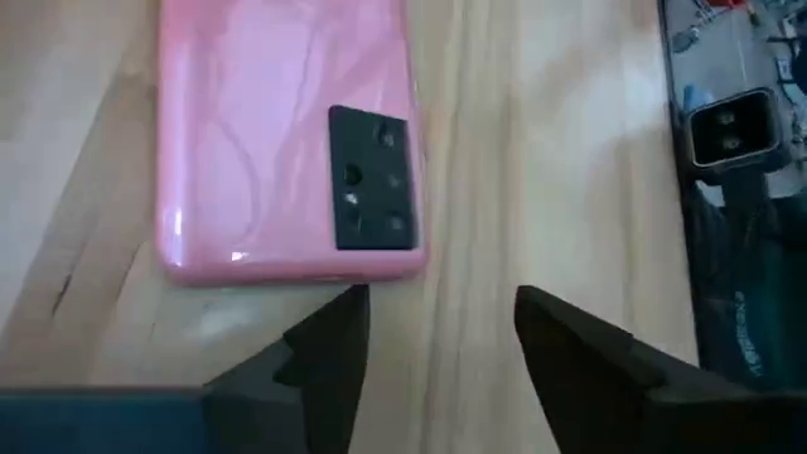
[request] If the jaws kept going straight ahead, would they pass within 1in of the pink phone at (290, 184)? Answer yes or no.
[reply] no
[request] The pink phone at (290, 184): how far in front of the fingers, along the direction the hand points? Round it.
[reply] 1cm
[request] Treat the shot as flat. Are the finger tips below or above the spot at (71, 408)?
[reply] above
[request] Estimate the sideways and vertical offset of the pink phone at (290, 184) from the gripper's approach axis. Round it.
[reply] left 4cm, then up 3cm
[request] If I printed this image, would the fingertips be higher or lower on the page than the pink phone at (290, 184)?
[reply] lower
